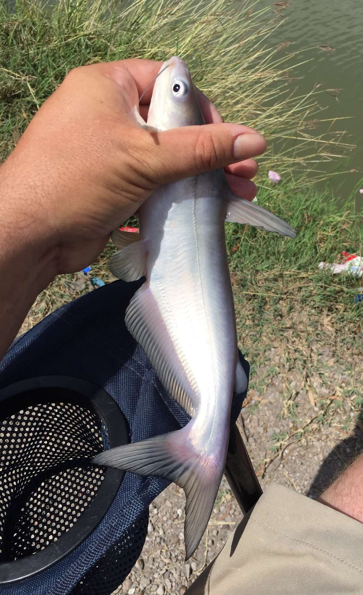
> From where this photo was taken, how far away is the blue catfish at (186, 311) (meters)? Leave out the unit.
0.334
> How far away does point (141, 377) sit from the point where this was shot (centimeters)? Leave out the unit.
36.3
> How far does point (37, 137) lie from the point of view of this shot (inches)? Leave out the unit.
13.1
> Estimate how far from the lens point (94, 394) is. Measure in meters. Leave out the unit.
0.342
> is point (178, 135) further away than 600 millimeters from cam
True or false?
False
